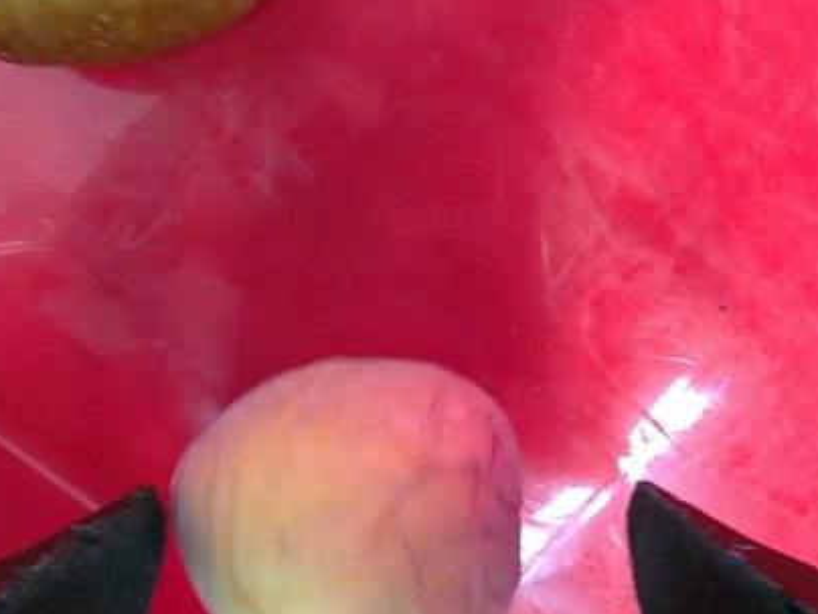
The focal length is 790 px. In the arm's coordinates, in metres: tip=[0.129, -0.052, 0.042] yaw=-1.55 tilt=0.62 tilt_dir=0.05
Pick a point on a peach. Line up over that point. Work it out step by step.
Peach: pixel (349, 531)
Going straight down, the gripper lands at: (388, 492)
Error right in the picture ≈ -0.005 m
Error up in the picture ≈ 0.003 m
Picture right, in the arm's axes = (cos(yaw), sin(yaw)) = (cos(-1.55), sin(-1.55)) = (0.021, -1.000)
Picture up, in the arm's axes = (-sin(yaw), cos(yaw)) = (1.000, 0.021)
Move = error right × picture right + error up × picture up = -0.005 × (0.021, -1.000) + 0.003 × (1.000, 0.021) = (0.003, 0.005) m
Target = tip + move = (0.129, -0.052) + (0.003, 0.005) = (0.132, -0.047) m
Length of the move = √(0.003² + 0.005²) = 0.006 m
Already lined up (within 0.02 m)? 0.006 < 0.02, so yes
